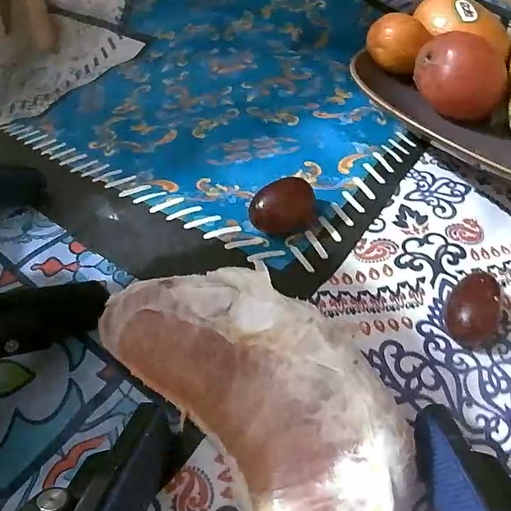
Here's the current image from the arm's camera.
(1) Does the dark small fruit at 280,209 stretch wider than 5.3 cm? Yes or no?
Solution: No
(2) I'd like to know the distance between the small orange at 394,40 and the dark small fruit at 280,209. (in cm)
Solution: Approx. 13 cm
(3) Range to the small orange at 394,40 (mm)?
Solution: Approx. 199 mm
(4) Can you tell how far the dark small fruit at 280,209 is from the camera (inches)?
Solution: Approx. 6 in
